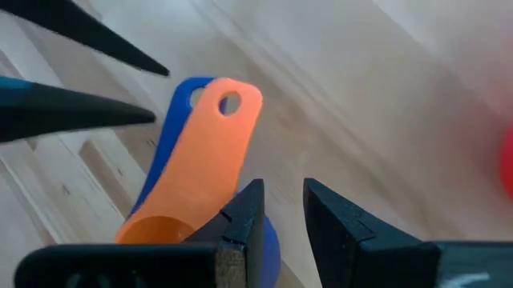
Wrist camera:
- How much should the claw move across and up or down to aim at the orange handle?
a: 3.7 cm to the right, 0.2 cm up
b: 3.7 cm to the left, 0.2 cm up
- b
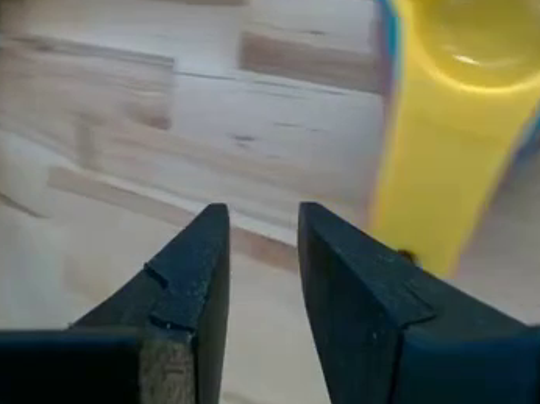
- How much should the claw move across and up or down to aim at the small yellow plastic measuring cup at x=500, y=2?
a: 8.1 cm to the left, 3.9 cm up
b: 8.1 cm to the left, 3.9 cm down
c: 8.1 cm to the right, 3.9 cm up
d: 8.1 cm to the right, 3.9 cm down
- c
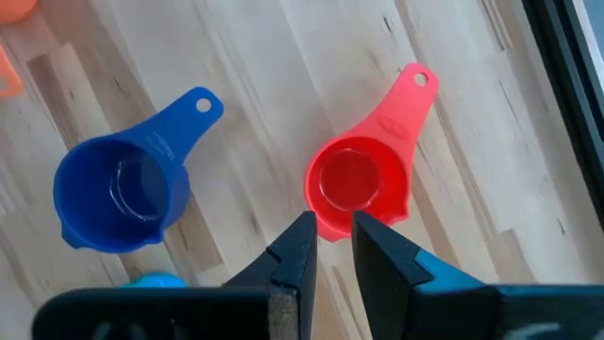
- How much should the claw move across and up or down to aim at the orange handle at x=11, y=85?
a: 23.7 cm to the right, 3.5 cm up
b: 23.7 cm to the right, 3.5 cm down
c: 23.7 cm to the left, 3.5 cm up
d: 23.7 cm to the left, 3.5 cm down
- c
